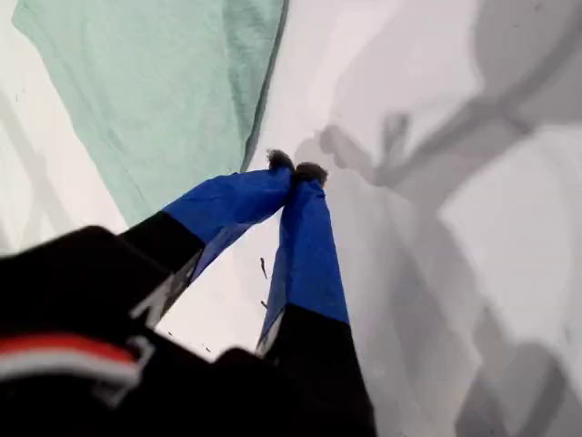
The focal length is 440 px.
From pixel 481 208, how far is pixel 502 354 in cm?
4.6

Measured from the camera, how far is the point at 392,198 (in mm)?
149

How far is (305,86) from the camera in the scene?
0.163m

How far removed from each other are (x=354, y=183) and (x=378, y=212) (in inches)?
0.54

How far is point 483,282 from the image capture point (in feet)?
0.447

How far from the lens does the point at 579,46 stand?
0.105 metres

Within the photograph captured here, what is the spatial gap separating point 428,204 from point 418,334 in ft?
0.153

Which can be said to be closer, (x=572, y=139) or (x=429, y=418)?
(x=572, y=139)

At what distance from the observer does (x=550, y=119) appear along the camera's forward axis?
11.3 centimetres

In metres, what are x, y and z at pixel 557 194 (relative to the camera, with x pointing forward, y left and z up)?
(0.116, -0.070, 0.006)

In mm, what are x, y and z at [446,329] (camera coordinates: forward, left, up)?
(147, -52, -36)

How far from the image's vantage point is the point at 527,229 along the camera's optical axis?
0.406 feet

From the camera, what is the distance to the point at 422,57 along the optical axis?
13.1 centimetres

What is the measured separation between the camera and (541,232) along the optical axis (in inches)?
4.80

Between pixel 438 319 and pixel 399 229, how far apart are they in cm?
3.2

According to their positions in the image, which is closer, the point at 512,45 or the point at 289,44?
the point at 512,45

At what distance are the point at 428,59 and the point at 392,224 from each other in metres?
0.053

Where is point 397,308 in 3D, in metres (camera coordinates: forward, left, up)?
(0.158, -0.039, -0.032)

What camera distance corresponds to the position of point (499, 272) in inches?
5.20
